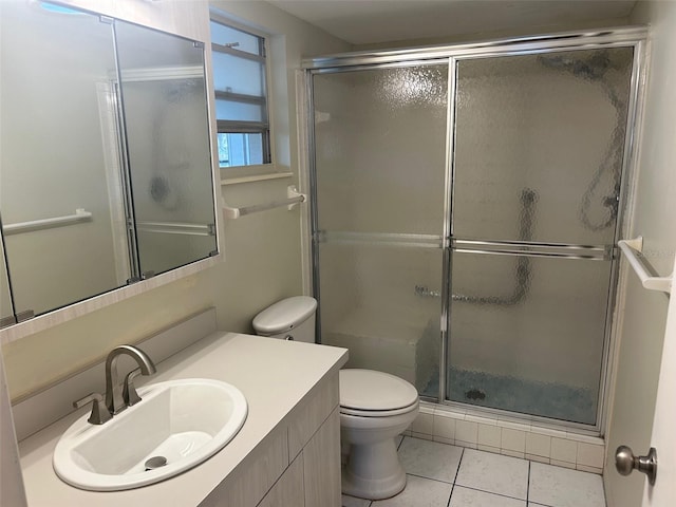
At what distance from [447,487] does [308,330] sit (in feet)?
3.16

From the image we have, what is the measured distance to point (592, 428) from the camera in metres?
2.39

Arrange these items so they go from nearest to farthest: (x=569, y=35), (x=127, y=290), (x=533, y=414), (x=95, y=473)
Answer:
(x=95, y=473) < (x=127, y=290) < (x=569, y=35) < (x=533, y=414)

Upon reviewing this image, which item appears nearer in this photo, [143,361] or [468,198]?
[143,361]

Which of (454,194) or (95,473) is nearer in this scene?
(95,473)

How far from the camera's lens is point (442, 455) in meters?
2.49

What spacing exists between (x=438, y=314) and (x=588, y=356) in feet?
2.41

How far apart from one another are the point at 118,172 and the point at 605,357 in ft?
7.30

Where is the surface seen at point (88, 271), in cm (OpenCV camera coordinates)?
(-67, 5, 131)

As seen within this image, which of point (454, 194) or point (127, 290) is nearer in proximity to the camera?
point (127, 290)

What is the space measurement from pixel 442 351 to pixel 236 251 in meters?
1.23

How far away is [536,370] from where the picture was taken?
2.49 metres

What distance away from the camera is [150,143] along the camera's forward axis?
153 centimetres

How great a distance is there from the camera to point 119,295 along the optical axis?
1.36 metres

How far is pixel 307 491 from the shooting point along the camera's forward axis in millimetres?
1579

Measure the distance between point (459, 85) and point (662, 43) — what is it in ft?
2.72

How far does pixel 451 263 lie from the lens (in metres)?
2.51

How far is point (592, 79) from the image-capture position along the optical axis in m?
2.14

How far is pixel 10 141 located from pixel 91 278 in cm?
39

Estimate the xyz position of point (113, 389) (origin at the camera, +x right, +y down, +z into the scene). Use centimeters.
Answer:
(-61, 37, 133)

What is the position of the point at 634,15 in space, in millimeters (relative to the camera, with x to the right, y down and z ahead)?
(1420, -1141, 2352)

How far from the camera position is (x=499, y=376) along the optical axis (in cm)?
257

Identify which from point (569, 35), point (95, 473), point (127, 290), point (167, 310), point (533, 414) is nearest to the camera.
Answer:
point (95, 473)
